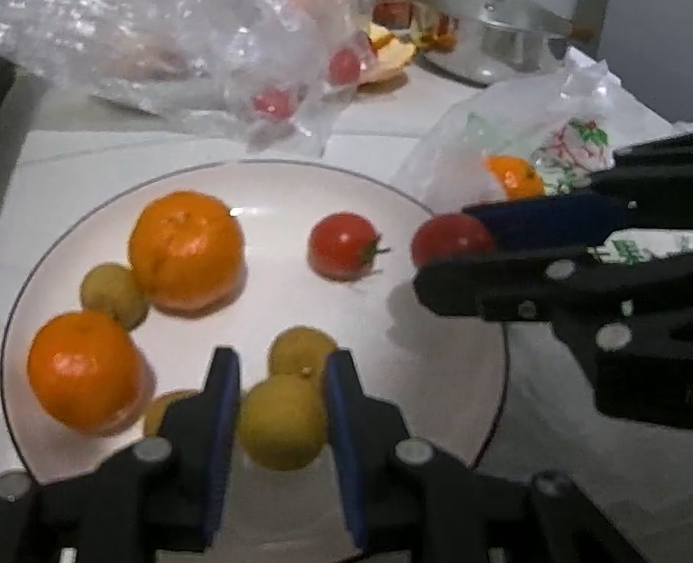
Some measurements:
Give the pixel coordinates of the white plate.
Answer: (434, 419)
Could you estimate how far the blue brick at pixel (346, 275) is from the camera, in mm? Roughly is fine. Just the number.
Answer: Not found.
